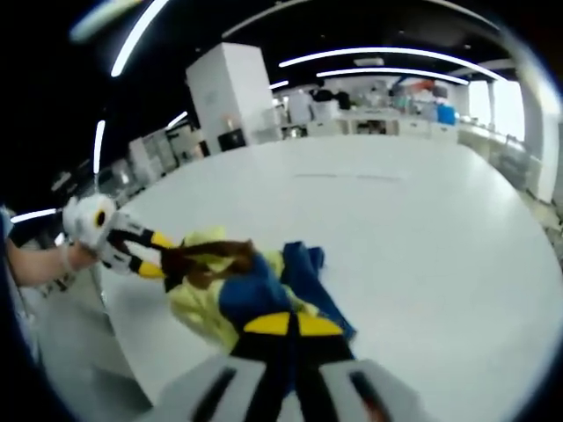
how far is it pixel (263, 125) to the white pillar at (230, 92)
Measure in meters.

0.82 m

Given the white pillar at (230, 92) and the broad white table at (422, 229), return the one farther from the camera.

the white pillar

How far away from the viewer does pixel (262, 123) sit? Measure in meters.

2.72 m

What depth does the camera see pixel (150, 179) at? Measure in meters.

4.45 m

